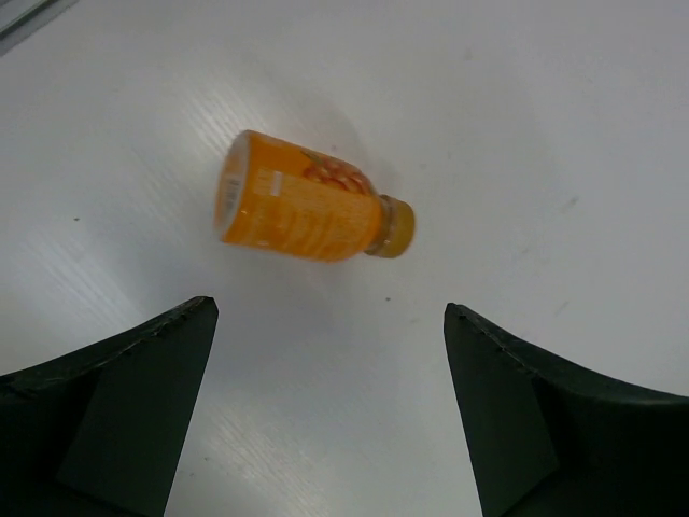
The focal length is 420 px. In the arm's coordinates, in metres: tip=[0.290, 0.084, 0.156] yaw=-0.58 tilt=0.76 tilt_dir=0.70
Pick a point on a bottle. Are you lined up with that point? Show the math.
Bottle: at (293, 199)
Going straight down, the gripper lands at: (280, 253)
Gap right in the picture ≈ -0.002 m
Gap up in the picture ≈ 0.037 m
Picture right, in the arm's axes = (cos(yaw), sin(yaw)) = (cos(-0.58), sin(-0.58)) = (0.836, -0.548)
Picture up, in the arm's axes = (-sin(yaw), cos(yaw)) = (0.548, 0.836)
Move = gap right · picture right + gap up · picture up = -0.002 · (0.836, -0.548) + 0.037 · (0.548, 0.836) = (0.019, 0.032) m
New position = tip + move = (0.290, 0.084) + (0.019, 0.032) = (0.309, 0.116) m
Distance to move = √(0.019² + 0.032²) = 0.037 m
Lined up (within 0.02 m)? 0.037 ≥ 0.02, so no
